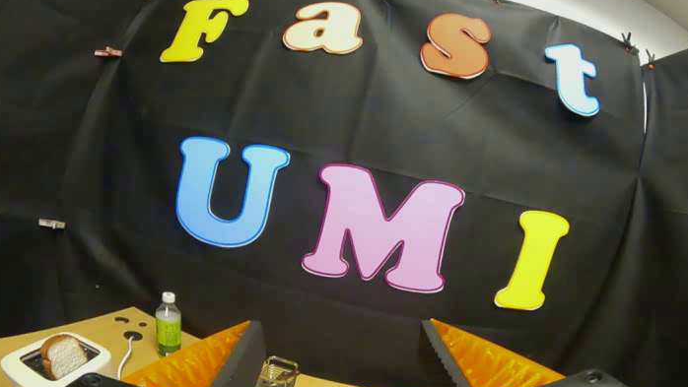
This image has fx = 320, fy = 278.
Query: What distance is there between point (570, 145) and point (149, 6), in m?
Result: 1.633 m
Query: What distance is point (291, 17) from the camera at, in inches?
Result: 32.7 in
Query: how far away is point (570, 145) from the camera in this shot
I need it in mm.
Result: 686 mm
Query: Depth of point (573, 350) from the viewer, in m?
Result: 0.641 m
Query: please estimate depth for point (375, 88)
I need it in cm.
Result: 77.0 cm
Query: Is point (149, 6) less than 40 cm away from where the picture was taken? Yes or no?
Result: No
